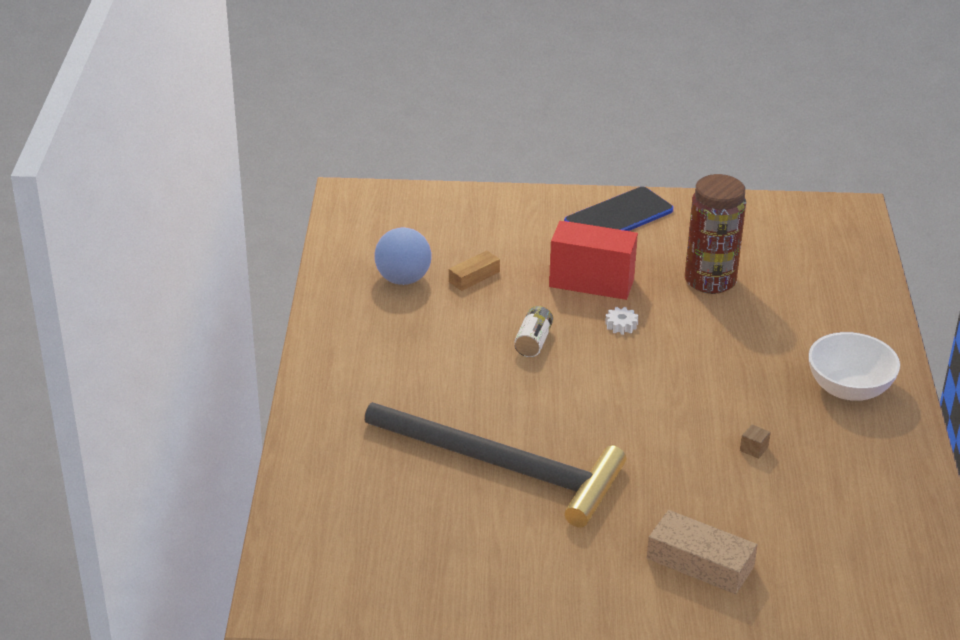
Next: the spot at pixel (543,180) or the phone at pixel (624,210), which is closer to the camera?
the phone at pixel (624,210)

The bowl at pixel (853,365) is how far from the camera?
About 7 feet from the camera.

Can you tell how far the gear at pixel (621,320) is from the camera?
Maybe 7 feet.

